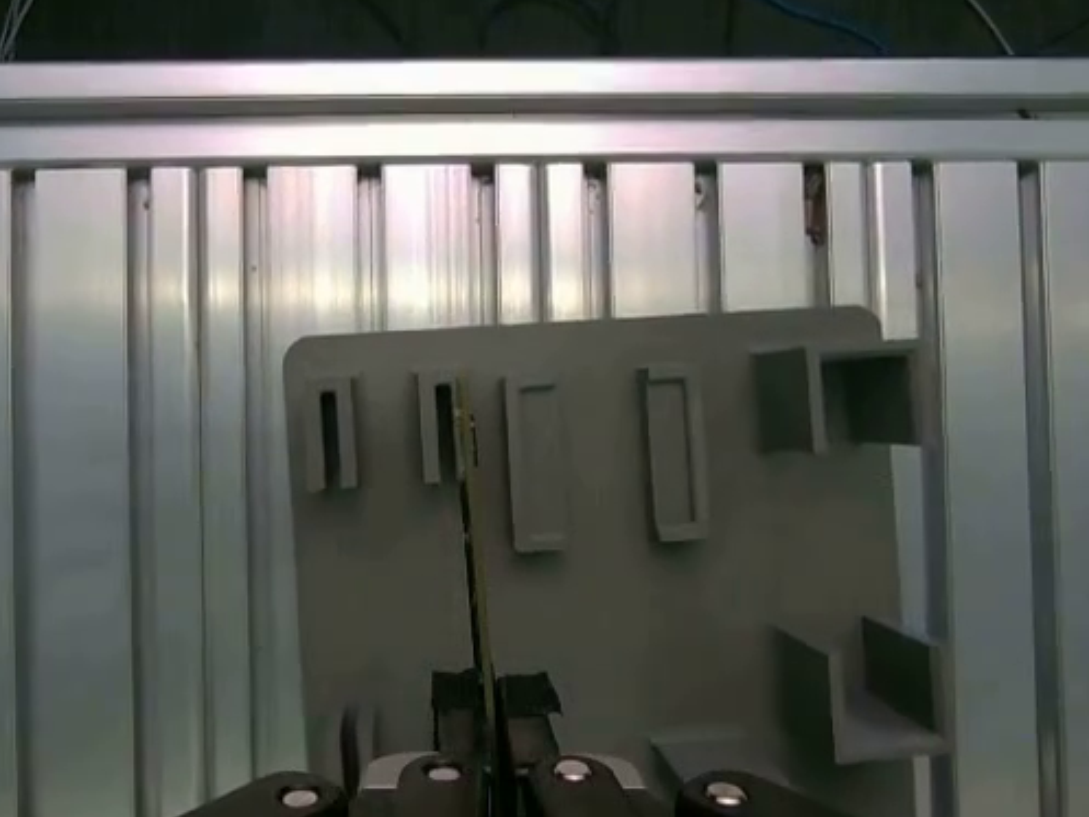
(1) What's the actual width across the grey holder block near (860, 704)? In centimeters, please.
Solution: Approximately 4.9cm.
(2) Depth reading at the grey holder block near (860, 704)? In centimeters, please.
Solution: I'd say 28.6cm.
